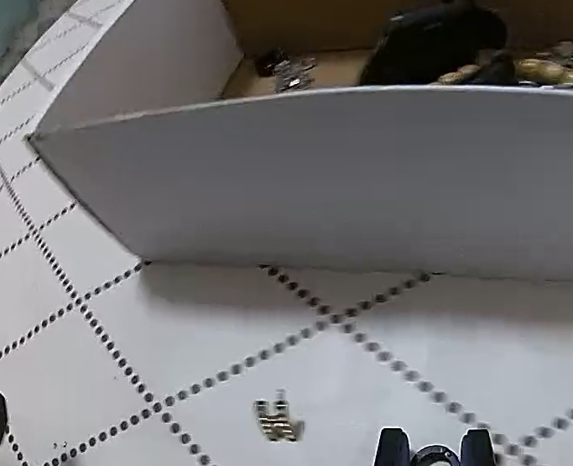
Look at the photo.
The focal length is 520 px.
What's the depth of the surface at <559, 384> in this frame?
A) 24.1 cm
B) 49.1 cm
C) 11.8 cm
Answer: C
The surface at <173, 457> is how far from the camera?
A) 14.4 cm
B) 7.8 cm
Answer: A
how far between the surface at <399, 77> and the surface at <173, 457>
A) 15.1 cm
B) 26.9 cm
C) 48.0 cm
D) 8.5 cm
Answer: A
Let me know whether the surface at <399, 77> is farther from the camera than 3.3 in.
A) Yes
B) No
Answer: A
